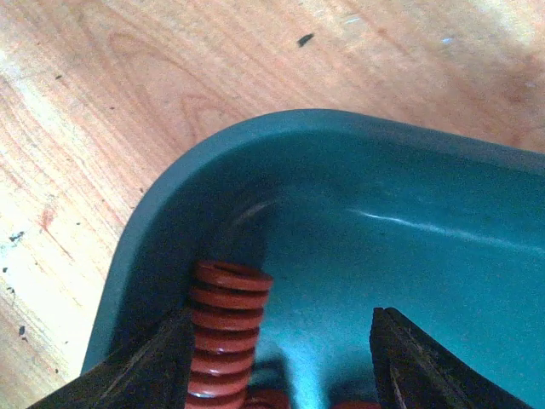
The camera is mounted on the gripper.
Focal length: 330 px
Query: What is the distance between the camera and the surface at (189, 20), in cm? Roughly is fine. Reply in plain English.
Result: The surface at (189, 20) is at a depth of 15 cm.
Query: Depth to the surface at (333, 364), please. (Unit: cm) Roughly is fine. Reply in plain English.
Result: The range from the camera to the surface at (333, 364) is 14 cm.
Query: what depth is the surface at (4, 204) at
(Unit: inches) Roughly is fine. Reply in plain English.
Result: The camera is separated from the surface at (4, 204) by 6 in.
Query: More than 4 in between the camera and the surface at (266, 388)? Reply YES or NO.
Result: YES
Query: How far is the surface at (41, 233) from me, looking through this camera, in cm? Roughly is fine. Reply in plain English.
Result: From the viewpoint of this photo, the surface at (41, 233) is 14 cm away.
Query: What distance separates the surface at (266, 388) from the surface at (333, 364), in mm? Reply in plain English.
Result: The distance of the surface at (266, 388) from the surface at (333, 364) is about 29 mm.
